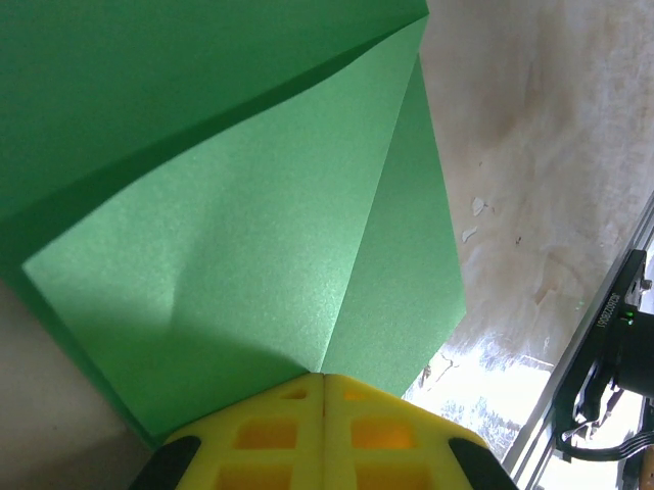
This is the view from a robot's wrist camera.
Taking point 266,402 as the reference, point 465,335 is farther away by 7.2 cm.
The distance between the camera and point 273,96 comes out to 7.0 cm.
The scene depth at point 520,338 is 19.1 cm.
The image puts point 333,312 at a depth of 9.1 cm.
